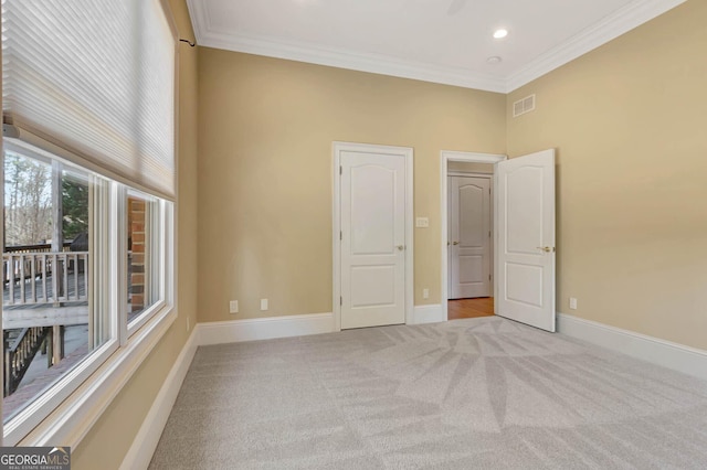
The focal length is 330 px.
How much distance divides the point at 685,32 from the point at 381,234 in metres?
3.12

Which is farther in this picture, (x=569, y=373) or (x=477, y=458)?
(x=569, y=373)

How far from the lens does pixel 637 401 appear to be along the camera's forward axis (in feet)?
7.18

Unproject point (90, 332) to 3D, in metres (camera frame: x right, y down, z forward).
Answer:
(-1.05, 0.39, 1.30)

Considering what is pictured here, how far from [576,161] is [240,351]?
397 centimetres

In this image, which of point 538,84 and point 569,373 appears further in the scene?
point 538,84

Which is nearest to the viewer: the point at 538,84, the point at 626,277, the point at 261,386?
the point at 261,386

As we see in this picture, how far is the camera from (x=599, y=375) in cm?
257

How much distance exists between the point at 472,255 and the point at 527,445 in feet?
14.3

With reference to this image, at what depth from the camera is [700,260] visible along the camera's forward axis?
101 inches

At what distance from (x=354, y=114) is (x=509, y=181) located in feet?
7.04

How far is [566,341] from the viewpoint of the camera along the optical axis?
11.0 feet

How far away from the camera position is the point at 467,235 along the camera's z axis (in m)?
5.85

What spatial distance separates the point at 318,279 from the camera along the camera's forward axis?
364cm

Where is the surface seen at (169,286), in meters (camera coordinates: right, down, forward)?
(-1.24, 0.35, 2.21)

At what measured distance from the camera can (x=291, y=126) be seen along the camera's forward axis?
3.54 metres

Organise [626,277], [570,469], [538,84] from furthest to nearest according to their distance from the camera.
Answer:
[538,84], [626,277], [570,469]

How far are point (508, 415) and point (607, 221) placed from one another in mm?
2325

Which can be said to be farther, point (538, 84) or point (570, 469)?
point (538, 84)

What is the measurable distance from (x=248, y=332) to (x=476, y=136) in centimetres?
367

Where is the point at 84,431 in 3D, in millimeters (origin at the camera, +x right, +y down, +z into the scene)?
(-810, 594, 983)

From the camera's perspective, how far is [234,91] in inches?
132

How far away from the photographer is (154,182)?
1768 mm
